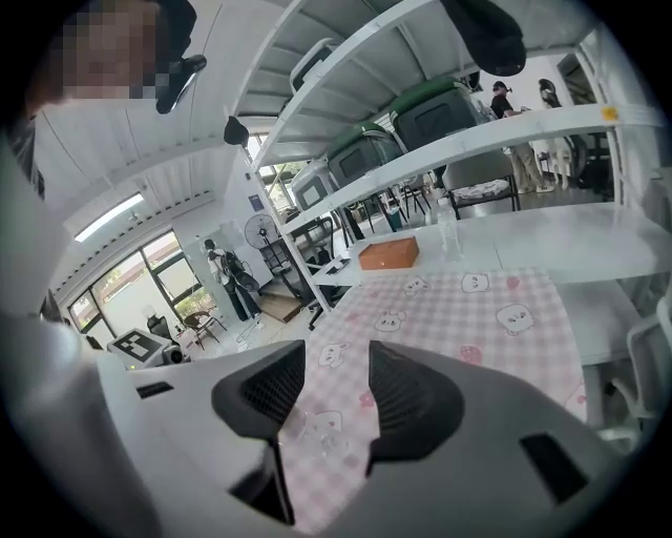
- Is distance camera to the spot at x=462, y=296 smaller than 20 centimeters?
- no
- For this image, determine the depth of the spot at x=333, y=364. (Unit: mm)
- ~356 millimeters
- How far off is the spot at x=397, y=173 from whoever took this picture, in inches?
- ~15.7 inches
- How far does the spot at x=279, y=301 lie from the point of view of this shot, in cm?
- ~262.1 centimeters
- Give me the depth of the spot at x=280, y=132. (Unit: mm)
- ~569 millimeters
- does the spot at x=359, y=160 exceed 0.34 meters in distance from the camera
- yes
